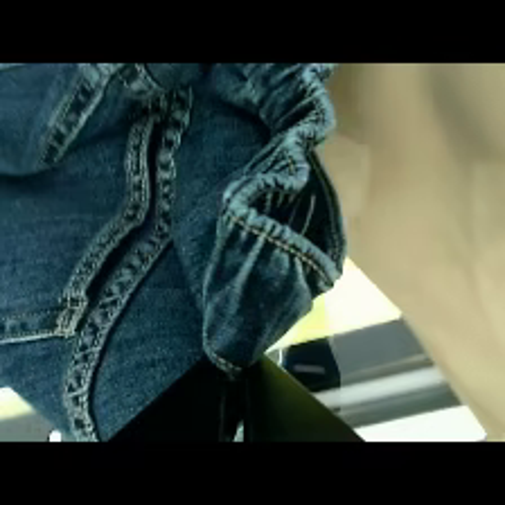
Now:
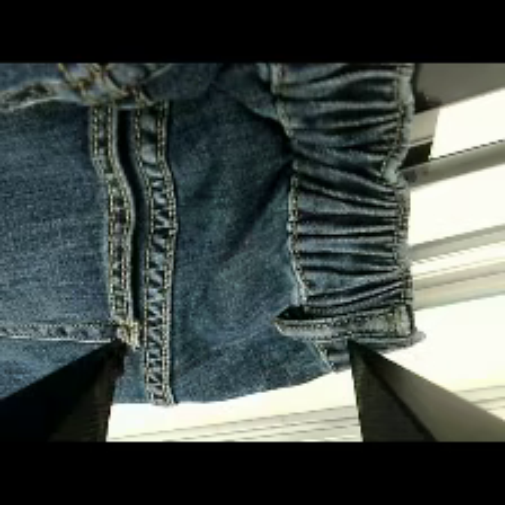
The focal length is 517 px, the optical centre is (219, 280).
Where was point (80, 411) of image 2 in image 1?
on the gripper
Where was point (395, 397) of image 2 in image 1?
on the gripper
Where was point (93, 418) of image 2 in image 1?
on the gripper
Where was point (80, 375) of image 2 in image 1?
on the gripper
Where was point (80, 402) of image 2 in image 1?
on the gripper
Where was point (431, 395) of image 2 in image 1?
on the gripper
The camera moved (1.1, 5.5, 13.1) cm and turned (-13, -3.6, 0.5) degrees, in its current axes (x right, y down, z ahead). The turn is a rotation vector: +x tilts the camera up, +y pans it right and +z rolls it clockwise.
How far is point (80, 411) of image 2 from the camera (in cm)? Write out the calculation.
Same point in image 1: it moves with the camera, so can't triangulate
Depth ≈ 13.1 cm
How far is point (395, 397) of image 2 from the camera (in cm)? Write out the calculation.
Same point in image 1: it moves with the camera, so can't triangulate
Depth ≈ 12.9 cm
